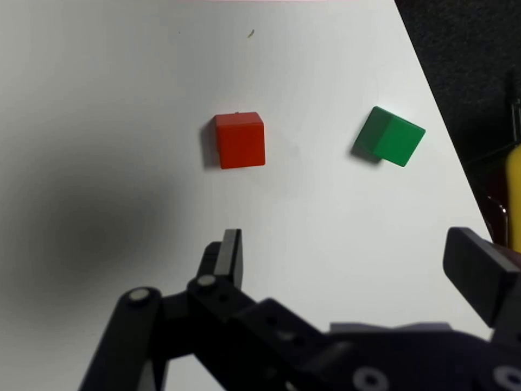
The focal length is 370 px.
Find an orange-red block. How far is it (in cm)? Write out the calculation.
Pixel: (240, 126)
Endpoints: (238, 113), (243, 167)
Apparent size = sqrt((243 - 238)**2 + (167 - 113)**2) = 54 px
True size ~ 6.2 cm
Depth = focal length * true size / apparent size = 370 * 6.2 / 54 = 42.5 cm
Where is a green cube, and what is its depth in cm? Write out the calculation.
Pixel: (389, 137)
Endpoints: (364, 125), (414, 150)
Apparent size = sqrt((414 - 364)**2 + (150 - 125)**2) = 56 px
True size ~ 6.7 cm
Depth = focal length * true size / apparent size = 370 * 6.7 / 56 = 44.3 cm
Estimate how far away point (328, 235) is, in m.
0.53
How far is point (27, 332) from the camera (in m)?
0.52
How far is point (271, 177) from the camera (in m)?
0.48
